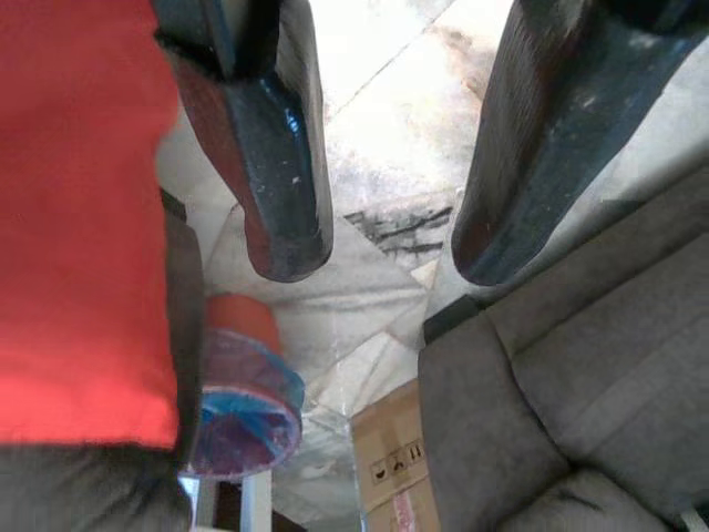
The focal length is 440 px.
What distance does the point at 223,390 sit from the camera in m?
0.67

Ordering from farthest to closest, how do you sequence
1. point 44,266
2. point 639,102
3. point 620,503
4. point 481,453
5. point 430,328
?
point 430,328, point 481,453, point 620,503, point 44,266, point 639,102

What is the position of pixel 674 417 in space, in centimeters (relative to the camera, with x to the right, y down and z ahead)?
(42.7, 19.4, 58.6)

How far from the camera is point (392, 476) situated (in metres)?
1.02

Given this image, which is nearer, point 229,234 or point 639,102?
point 639,102

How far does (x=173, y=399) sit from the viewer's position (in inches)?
13.29

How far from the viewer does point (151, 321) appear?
0.33 m

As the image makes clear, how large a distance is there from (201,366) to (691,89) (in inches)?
35.67

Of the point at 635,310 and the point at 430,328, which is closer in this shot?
the point at 635,310

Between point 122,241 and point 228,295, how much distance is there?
0.56 m

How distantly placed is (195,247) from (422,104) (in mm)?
422

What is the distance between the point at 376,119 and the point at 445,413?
0.53 metres

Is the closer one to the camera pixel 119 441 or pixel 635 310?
pixel 119 441

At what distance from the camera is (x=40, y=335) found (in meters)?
0.27

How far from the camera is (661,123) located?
78.4cm

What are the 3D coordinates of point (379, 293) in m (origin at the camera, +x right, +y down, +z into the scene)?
(0.048, 0.044, 0.936)

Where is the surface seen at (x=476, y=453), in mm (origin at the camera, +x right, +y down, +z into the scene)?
(199, 300, 724)

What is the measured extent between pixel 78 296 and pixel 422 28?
0.58 m

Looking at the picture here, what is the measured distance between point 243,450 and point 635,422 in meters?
0.66

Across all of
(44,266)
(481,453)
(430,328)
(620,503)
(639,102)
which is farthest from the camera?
(430,328)

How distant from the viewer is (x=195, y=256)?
65.7 centimetres

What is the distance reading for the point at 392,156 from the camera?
0.75 metres

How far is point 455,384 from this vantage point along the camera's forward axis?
0.82 meters
